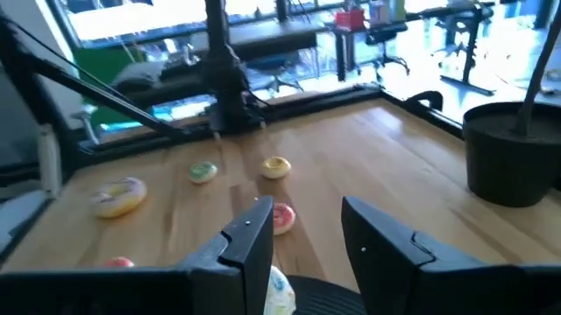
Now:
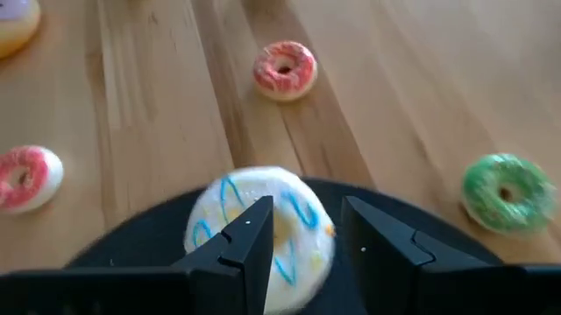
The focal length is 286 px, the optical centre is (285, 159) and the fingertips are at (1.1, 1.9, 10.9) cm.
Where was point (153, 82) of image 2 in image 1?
[199, 228]
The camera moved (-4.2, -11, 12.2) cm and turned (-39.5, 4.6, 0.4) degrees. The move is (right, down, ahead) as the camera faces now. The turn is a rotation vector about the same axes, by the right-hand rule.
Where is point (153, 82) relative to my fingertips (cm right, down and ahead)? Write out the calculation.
Match in image 1: (199, 228)
Lens distortion: small
Without the rotation = (199, 228) rotated by (39.5, -4.6, -0.4) degrees = (164, 20)
Disparity in y = 20 - 82 = -62 px
Pixels from centre = 20 - 159 = -139 px
Depth = (focal length * move down - pixels from centre * move ahead) / disparity = (286 * (-11) - (-139) * 12.2) / (-62) = (-3146 - (-1695.8)) / (-62) = -1450.2 / (-62) = 23.4 cm
Right of the camera = (x - centre x) * depth / focal length = (153 - 285) * 23.4 / 286 = -10.8 cm
Down from the camera = (y - centre y) * depth / focal length = (82 - 159) * 23.4 / 286 = -6.3 cm
Offset = (right, down, depth) - fingertips = (-10.8, -6.3, 23.4) - (1.1, 1.9, 10.9) = (-11.9, -8.2, 12.5) cm
Between the fingers? no
